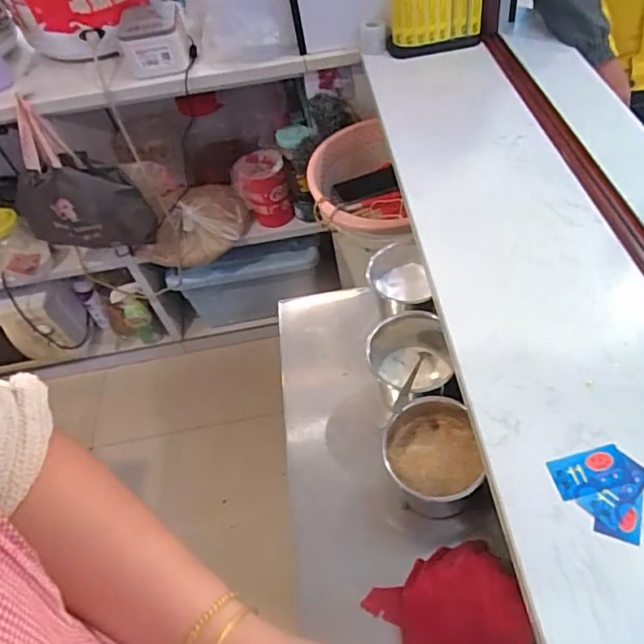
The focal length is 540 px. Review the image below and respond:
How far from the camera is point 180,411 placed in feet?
5.158

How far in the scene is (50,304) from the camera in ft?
4.558

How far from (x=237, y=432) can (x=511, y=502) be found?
113.8 centimetres

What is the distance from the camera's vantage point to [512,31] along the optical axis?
94.5cm

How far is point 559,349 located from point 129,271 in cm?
109.3

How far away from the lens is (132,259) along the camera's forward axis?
52.26 inches

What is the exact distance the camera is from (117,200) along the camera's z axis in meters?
1.078

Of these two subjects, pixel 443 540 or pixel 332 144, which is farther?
pixel 332 144

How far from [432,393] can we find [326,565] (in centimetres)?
21.9

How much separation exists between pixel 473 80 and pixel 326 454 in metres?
0.631

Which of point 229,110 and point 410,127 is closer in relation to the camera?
point 410,127

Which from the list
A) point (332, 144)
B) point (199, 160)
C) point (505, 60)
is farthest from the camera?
point (199, 160)

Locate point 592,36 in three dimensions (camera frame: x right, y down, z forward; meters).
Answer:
(0.454, -0.479, 0.840)

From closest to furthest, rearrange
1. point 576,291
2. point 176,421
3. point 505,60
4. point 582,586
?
point 582,586 < point 576,291 < point 505,60 < point 176,421

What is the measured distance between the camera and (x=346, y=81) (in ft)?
3.266

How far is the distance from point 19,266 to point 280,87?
69.0 cm

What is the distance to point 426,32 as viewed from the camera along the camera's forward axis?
90.3cm

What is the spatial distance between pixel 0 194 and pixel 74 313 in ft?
1.111

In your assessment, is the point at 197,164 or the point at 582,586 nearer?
the point at 582,586

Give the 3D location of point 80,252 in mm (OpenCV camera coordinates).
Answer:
(-554, -164, 1302)

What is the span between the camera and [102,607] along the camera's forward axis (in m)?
0.349

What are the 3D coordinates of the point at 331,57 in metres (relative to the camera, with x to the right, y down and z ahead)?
(0.019, -0.486, 0.966)

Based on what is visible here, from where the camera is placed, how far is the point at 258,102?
1.149 metres
